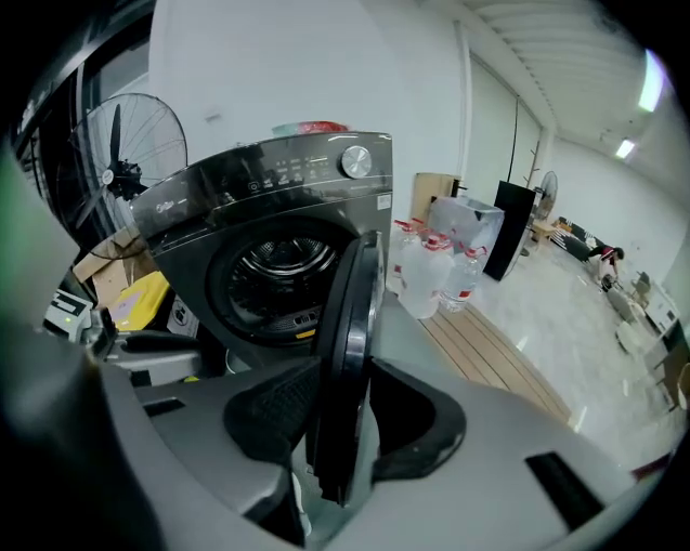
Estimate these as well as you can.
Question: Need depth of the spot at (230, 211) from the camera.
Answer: About 260 millimeters.

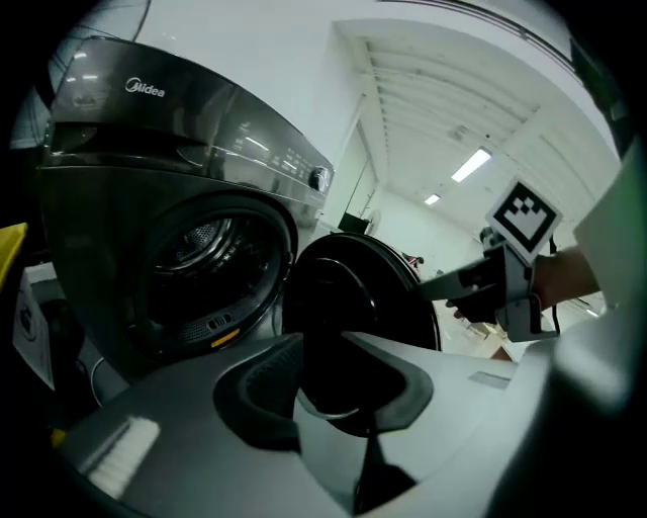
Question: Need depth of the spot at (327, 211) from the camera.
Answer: About 2576 millimeters.

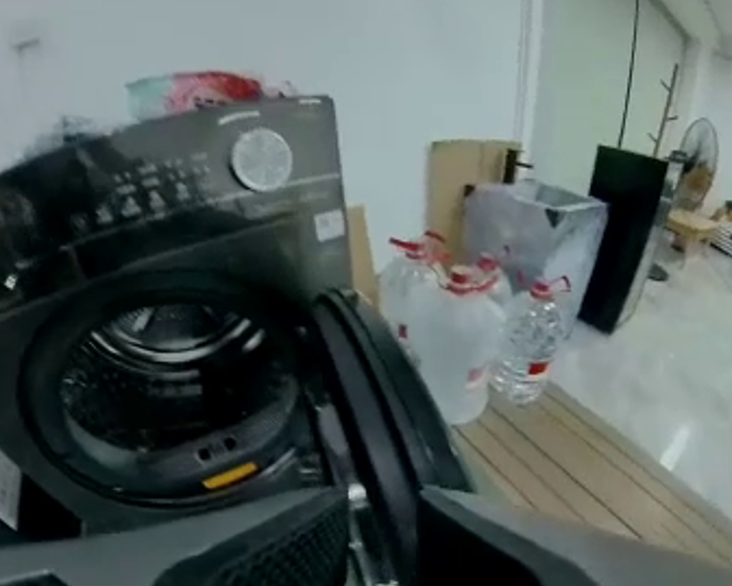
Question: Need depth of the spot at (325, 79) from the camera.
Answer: About 1011 millimeters.

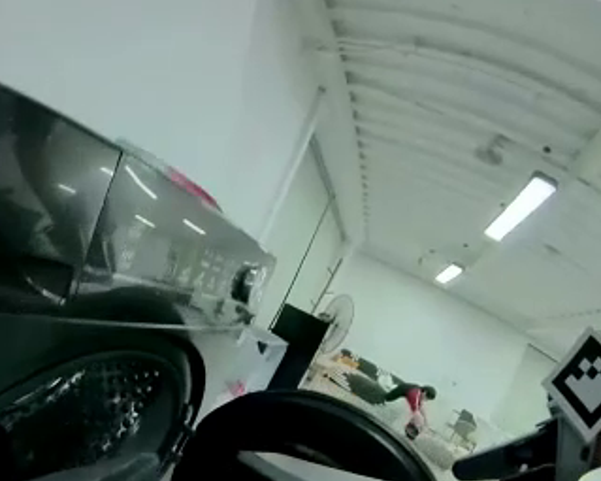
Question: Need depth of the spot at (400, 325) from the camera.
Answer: About 5609 millimeters.

